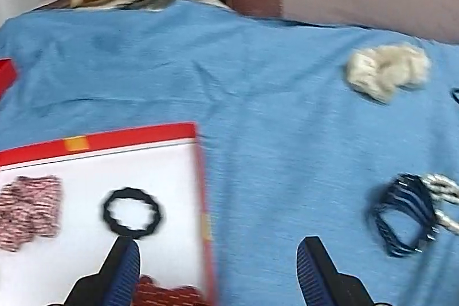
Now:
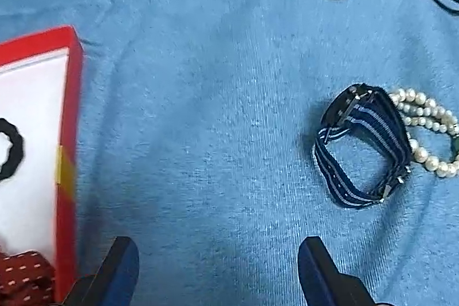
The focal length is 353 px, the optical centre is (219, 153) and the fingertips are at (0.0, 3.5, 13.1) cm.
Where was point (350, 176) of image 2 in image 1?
[397, 235]
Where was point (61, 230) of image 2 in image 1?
[207, 274]
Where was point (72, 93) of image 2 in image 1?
[201, 176]
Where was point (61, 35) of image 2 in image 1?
[185, 128]
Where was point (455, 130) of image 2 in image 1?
out of view
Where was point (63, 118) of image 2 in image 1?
[198, 194]
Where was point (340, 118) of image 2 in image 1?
[389, 197]
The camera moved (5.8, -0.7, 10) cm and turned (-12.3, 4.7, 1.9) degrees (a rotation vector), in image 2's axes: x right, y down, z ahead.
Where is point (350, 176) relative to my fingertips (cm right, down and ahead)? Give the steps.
Same point in image 1: (397, 235)
Lens distortion: too large to triangulate
Depth ≈ 20.9 cm
Right of the camera ≈ 8.1 cm
Down from the camera ≈ 1.4 cm
Offset = (right, down, depth) - fingertips = (8.1, 1.4, 20.9) - (0.0, 3.5, 13.1) = (8.1, -2.1, 7.8) cm
Is that point where the fingertips would close? no
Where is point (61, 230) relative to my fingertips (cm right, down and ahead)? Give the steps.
Same point in image 1: (207, 274)
Lens distortion: too large to triangulate
Depth ≈ 17.2 cm
Right of the camera ≈ -8.5 cm
Down from the camera ≈ 4.1 cm
Offset = (right, down, depth) - fingertips = (-8.5, 4.1, 17.2) - (0.0, 3.5, 13.1) = (-8.5, 0.6, 4.1) cm
Is that point where the fingertips would close? no
